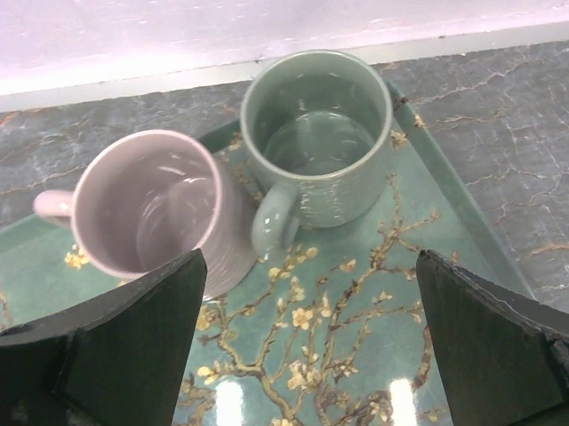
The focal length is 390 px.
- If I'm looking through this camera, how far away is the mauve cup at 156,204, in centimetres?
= 30.5
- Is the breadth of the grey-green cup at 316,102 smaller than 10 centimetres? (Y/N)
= Y.
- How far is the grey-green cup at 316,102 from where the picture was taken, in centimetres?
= 30.5
